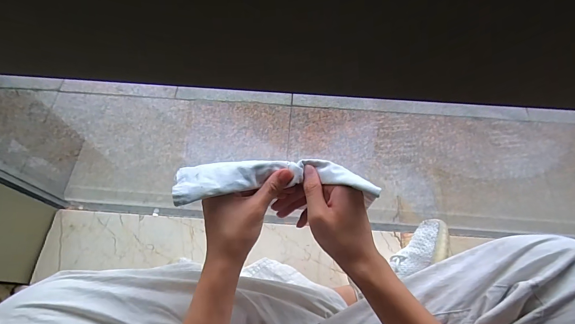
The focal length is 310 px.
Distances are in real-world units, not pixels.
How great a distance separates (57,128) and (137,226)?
71.4 centimetres

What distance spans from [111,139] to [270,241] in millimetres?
741

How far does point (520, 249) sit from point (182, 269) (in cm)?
44.5

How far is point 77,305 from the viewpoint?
1.097ft

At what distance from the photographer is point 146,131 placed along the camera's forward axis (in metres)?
1.053

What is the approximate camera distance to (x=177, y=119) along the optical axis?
106.8cm

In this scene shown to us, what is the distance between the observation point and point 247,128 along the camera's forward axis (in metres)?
1.048

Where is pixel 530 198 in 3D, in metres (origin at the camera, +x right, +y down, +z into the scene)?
(0.738, 0.112, 0.948)

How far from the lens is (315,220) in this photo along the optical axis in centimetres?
33.3

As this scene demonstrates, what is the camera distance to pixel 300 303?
457mm

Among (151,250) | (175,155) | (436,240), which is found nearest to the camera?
(436,240)

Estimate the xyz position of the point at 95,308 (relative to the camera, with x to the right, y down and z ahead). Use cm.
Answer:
(-20.9, 15.9, 34.0)

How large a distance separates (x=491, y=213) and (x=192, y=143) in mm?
945

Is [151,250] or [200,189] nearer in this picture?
[200,189]

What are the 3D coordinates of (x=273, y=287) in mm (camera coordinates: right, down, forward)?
(-20, 181, 452)

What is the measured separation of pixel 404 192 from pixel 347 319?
1.942 ft

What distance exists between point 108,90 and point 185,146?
26.9 centimetres

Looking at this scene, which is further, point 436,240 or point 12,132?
point 12,132

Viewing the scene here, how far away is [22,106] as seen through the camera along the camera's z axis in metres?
1.093

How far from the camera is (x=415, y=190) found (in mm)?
948

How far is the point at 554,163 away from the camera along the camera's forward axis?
100.3 cm

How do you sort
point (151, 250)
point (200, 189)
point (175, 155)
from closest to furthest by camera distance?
point (200, 189) < point (151, 250) < point (175, 155)
